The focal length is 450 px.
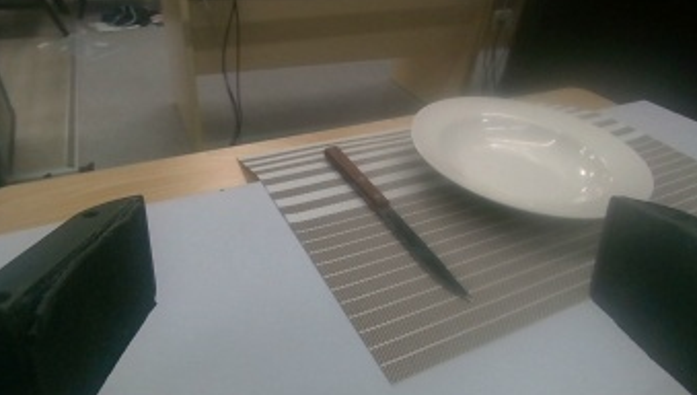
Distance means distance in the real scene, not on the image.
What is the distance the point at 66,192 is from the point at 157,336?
0.21 meters

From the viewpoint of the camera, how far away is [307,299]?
29.7 cm

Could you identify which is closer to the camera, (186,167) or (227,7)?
(186,167)

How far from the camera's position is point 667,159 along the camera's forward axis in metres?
0.51

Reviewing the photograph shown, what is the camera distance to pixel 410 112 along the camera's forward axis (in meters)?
2.17

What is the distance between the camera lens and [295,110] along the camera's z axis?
2.14 metres

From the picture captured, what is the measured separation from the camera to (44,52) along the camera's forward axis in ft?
8.11

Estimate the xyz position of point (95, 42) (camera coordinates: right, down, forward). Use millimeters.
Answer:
(-1563, -960, 2675)

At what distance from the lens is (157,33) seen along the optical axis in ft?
9.38

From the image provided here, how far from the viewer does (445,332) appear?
0.940 ft

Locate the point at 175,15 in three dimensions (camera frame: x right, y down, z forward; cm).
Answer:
(-56.8, -59.8, 143.9)

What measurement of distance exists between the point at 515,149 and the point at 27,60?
2803 millimetres

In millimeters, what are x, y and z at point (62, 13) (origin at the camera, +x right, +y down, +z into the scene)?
(-1954, -1260, 2946)

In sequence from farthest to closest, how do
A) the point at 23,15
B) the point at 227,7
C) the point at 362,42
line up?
the point at 23,15, the point at 362,42, the point at 227,7

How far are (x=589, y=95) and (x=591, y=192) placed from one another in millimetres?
356

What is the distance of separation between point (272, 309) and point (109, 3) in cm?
357.4

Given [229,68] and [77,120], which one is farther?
[77,120]

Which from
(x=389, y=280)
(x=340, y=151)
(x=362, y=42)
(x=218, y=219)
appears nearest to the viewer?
(x=389, y=280)

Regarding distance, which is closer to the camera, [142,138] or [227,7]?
[227,7]

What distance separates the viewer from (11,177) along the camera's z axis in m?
1.39

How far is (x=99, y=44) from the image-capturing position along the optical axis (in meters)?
2.64

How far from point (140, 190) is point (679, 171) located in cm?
54.8

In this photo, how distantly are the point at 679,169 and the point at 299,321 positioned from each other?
451 millimetres
